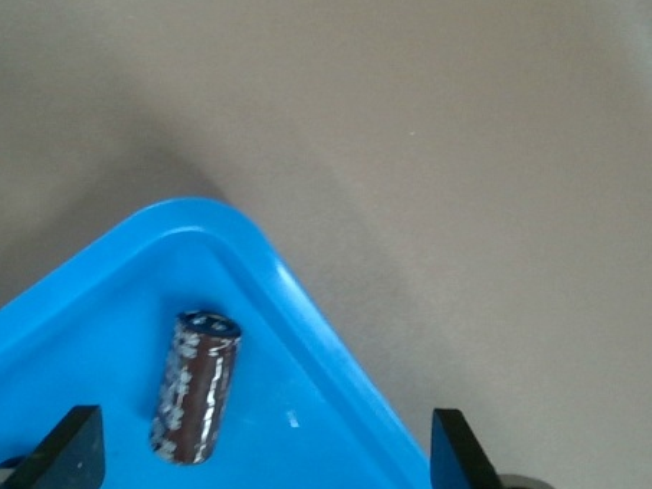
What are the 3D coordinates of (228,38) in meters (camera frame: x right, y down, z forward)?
(-0.042, -0.088, 0.232)

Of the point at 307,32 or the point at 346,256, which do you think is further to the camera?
the point at 346,256

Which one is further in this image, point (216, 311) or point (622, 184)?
point (622, 184)

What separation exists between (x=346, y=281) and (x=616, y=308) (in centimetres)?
15.8

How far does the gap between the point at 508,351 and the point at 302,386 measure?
0.370ft

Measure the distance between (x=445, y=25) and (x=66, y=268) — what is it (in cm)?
19.4

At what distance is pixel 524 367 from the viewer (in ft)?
1.008

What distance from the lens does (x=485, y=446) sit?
1.026 ft

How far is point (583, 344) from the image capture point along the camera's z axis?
31.4cm

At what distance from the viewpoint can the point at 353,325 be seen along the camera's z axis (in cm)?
27.6

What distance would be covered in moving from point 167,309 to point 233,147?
0.259 ft

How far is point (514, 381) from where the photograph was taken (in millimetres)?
308

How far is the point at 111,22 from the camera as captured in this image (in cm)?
22.0

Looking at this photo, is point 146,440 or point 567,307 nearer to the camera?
point 146,440

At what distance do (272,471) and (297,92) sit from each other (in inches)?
7.29

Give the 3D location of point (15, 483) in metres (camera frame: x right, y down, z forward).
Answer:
(-0.065, 0.050, 0.114)

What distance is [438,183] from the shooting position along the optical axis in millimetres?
271

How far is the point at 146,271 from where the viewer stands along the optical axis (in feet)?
0.799

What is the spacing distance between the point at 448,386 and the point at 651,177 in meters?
0.154

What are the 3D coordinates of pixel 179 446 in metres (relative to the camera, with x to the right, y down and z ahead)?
(-0.062, 0.085, 0.233)

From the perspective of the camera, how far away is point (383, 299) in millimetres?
278

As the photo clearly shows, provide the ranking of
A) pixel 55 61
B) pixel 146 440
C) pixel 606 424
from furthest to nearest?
pixel 606 424
pixel 146 440
pixel 55 61

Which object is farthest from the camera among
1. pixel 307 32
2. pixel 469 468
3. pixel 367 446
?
pixel 367 446
